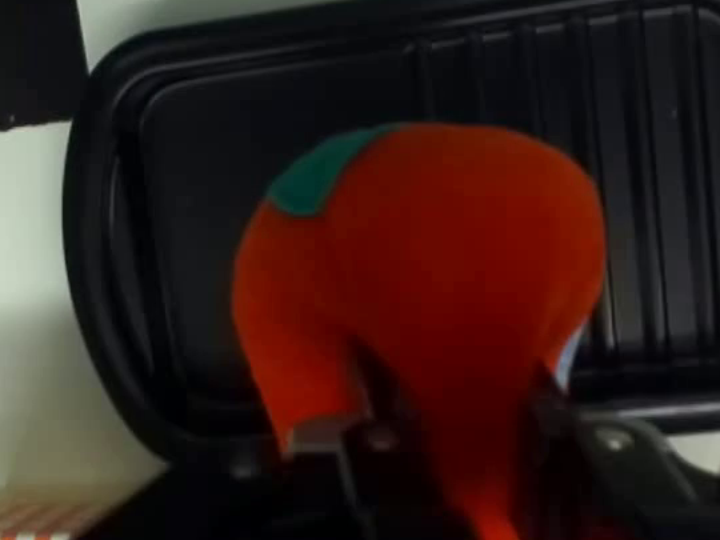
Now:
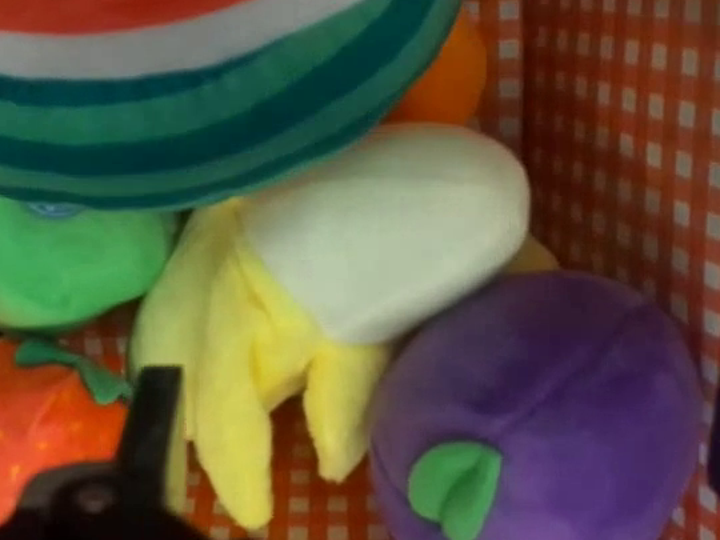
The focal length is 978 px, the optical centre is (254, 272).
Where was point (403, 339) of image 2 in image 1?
out of view
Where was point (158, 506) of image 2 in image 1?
on the gripper
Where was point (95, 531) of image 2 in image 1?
on the gripper
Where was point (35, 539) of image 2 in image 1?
on the gripper
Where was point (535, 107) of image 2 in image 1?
out of view
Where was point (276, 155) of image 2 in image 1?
out of view
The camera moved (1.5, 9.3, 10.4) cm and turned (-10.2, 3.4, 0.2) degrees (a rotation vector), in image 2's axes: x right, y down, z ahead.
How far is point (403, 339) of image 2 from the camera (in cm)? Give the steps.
In image 1: out of view, so can't triangulate
Depth ≈ 23.1 cm
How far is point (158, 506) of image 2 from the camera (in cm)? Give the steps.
In image 1: it moves with the camera, so can't triangulate
Depth ≈ 11.7 cm
